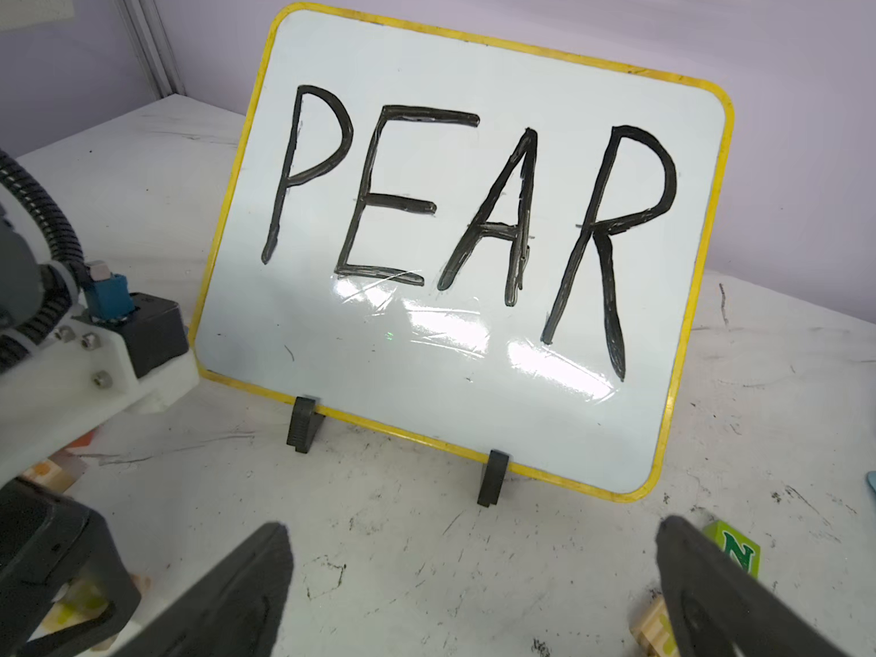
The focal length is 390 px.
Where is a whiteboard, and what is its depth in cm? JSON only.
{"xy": [385, 319], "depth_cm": 28.0}
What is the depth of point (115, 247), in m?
0.384
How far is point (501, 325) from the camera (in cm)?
27.4
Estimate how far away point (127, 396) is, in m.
0.171
